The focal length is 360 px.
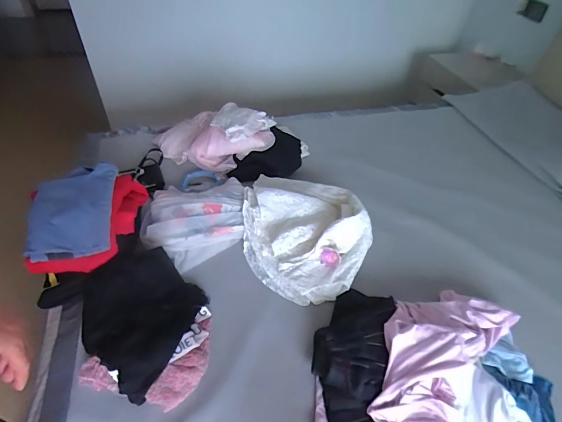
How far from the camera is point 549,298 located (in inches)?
37.74

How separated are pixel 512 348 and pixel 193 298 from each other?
74.5cm

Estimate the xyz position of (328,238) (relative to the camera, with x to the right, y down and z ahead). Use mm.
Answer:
(125, 72, 963)

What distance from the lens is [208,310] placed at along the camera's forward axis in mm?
890

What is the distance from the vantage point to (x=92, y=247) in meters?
0.875

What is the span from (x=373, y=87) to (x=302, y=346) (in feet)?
5.461

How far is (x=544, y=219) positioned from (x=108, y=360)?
4.271 ft

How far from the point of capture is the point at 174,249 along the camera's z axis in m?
0.986

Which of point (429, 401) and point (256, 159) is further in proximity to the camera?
point (256, 159)

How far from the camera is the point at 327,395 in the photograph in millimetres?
734

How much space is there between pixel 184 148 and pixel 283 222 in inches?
20.20

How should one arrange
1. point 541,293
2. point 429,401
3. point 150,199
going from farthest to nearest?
point 150,199
point 541,293
point 429,401

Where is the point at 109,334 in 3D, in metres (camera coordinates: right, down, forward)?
(-0.381, 0.273, 0.811)

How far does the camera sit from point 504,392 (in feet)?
2.191

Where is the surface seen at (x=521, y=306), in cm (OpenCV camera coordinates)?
(61.8, 24.5, 93.6)

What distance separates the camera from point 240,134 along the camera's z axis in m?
1.171

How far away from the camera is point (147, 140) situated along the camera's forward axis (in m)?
1.383

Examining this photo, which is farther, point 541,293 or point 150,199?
point 150,199

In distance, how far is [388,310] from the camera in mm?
828

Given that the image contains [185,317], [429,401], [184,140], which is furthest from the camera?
[184,140]

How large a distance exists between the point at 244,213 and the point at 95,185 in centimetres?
40.2

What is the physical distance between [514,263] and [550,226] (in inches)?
9.23
